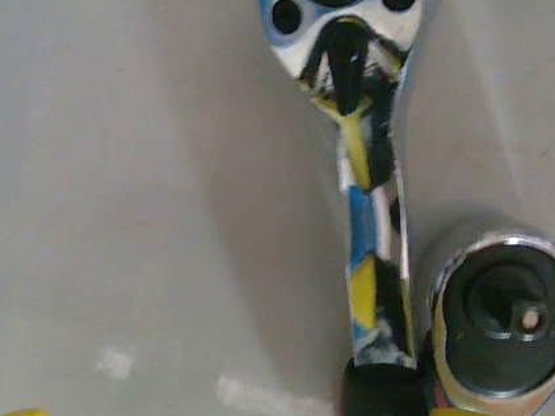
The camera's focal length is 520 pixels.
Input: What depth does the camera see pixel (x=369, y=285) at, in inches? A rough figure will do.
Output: 4 in.
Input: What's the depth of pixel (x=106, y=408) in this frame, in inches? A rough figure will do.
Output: 4 in.
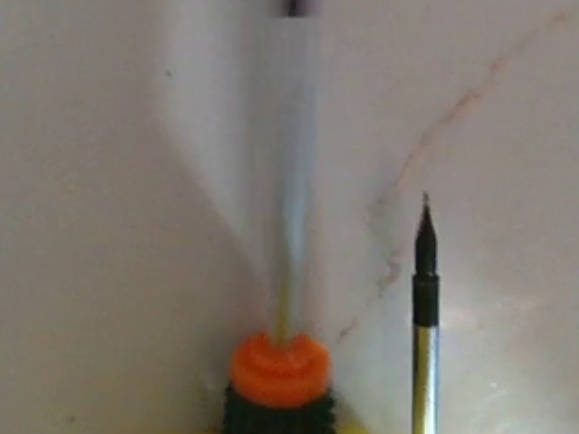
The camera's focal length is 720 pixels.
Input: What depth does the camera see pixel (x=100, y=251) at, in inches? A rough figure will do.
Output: 3 in.
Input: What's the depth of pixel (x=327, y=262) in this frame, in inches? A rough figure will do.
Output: 3 in.
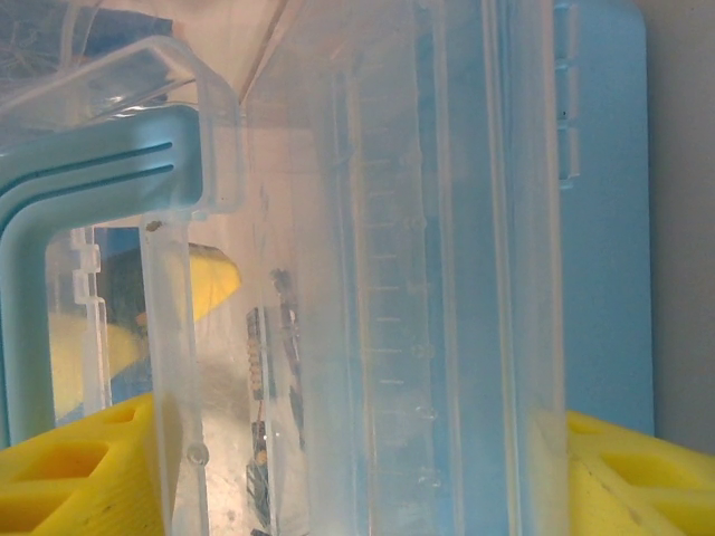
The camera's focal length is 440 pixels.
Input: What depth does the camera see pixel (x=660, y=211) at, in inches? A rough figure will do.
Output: 6 in.
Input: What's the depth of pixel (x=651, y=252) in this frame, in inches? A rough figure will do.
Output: 6 in.
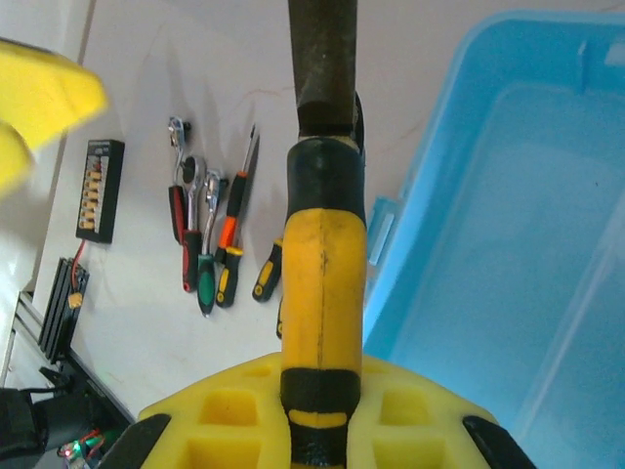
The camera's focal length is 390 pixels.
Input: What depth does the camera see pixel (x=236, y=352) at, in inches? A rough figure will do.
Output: 15 in.
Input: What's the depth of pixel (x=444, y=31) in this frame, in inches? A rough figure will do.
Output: 11 in.
